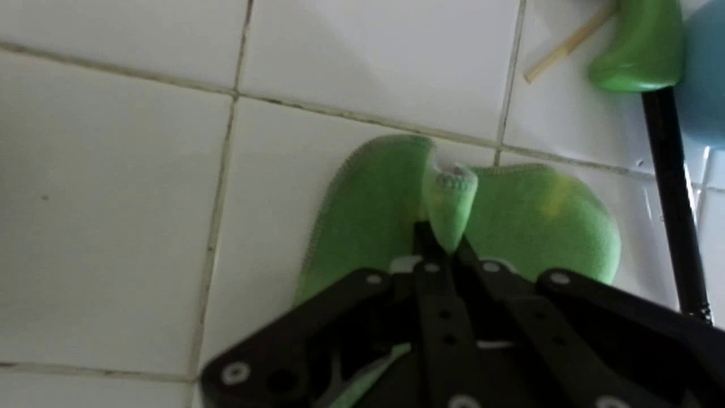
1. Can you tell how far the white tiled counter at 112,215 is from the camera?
6.0 in
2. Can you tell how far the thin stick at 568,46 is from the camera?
7.3 in
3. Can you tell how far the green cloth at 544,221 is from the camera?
6.9 in
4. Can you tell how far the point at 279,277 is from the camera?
6.6 in
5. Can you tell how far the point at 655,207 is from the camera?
7.9 in
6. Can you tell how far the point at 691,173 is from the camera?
8.0 in
